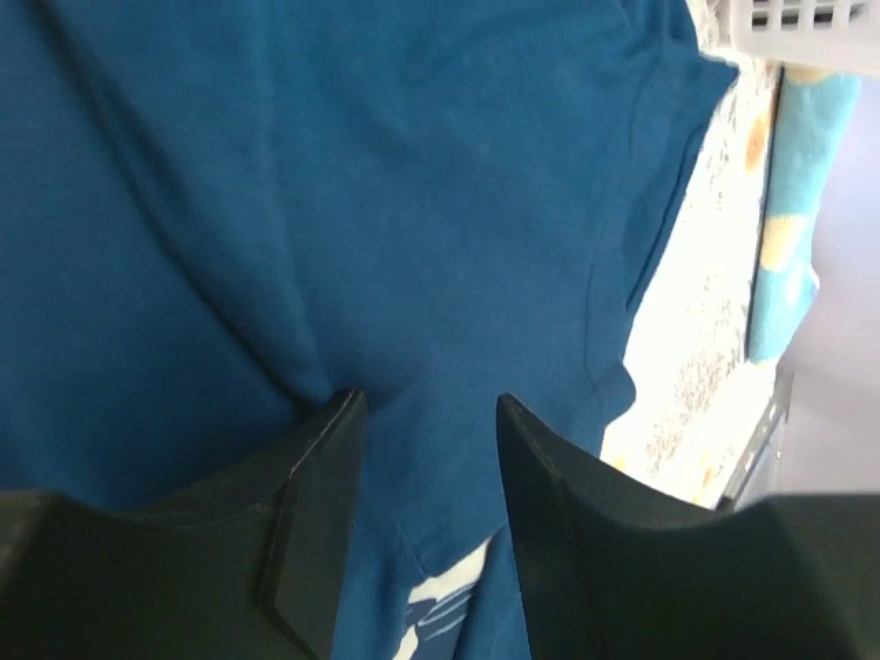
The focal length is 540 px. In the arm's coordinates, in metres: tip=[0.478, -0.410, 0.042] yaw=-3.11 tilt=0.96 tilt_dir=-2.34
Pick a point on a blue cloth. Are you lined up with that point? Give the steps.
Blue cloth: pixel (410, 202)
Spot straight below the gripper: (390, 386)
Gap right in the picture: about 0.010 m
Gap up in the picture: about 0.052 m
Picture right, in the arm's axes = (cos(yaw), sin(yaw)) = (cos(-3.11), sin(-3.11)) = (-1.000, -0.032)
Picture up, in the arm's axes = (-sin(yaw), cos(yaw)) = (0.032, -1.000)
Move = gap right * picture right + gap up * picture up = 0.010 * (-1.000, -0.032) + 0.052 * (0.032, -1.000) = (-0.008, -0.052) m
New position = tip + move = (0.478, -0.410) + (-0.008, -0.052) = (0.470, -0.462) m
Length of the move = sqrt((-0.008)^2 + (-0.052)^2) = 0.053 m
Lined up (within 0.02 m)? 0.053 >= 0.02, so no
